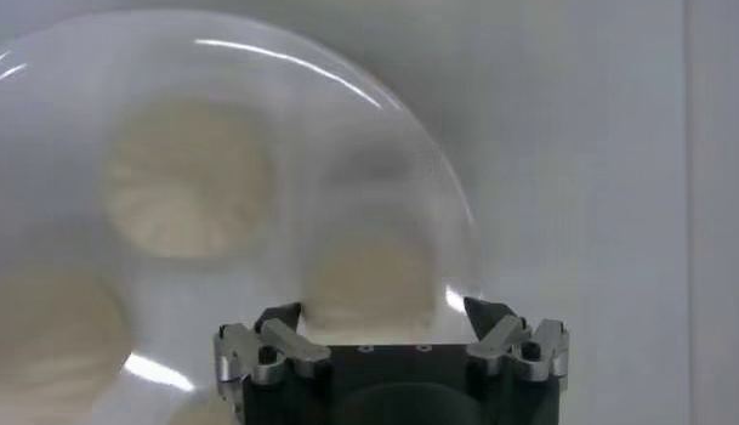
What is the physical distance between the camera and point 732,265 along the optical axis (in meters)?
0.329

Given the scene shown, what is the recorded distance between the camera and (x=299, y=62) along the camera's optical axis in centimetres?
21.7

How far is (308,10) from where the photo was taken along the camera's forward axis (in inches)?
9.42

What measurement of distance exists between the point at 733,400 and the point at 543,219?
23.7cm

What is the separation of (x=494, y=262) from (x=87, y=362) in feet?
0.805

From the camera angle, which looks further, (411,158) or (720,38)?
(720,38)

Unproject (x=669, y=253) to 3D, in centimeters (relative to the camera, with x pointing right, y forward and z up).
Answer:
(23.9, 31.6, -3.2)

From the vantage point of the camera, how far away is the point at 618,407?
0.307 meters

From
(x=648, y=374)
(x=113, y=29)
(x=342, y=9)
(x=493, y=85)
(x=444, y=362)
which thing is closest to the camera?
(x=444, y=362)

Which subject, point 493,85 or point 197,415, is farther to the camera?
point 493,85

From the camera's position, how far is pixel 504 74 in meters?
0.274

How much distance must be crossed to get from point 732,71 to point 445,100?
0.253 m

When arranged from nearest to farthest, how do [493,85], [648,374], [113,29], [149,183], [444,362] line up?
[444,362] < [113,29] < [149,183] < [493,85] < [648,374]

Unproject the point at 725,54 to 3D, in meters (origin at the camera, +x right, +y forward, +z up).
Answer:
(0.286, 0.321, 0.127)

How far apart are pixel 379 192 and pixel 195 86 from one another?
0.376 feet

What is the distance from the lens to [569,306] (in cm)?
29.2

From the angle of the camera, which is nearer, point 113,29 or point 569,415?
point 113,29

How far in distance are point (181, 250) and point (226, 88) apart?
0.091 meters

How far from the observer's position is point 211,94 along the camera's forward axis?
0.212 meters

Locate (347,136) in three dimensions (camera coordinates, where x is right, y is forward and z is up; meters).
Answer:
(-0.012, 0.230, 0.043)

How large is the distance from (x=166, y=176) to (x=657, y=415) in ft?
1.316

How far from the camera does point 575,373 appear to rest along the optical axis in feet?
0.963

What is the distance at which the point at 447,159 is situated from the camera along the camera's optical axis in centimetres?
26.3
